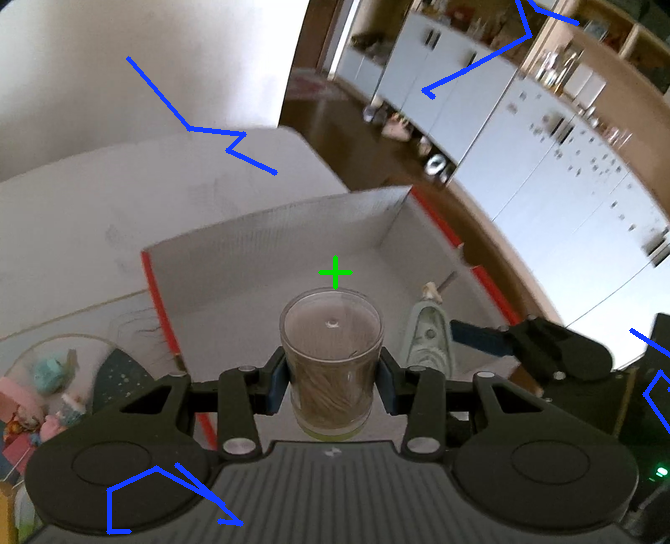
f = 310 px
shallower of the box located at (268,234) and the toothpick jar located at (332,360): toothpick jar
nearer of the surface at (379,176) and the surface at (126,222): surface at (126,222)
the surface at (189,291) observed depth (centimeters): 25.7
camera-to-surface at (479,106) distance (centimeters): 149.8
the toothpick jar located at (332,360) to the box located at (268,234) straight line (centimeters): 17.6
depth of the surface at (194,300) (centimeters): 27.2
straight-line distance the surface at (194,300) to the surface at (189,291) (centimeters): 1.8
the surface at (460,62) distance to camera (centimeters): 145.6
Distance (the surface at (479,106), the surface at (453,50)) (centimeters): 43.0
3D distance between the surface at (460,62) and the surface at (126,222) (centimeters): 200.7
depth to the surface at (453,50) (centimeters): 145.5
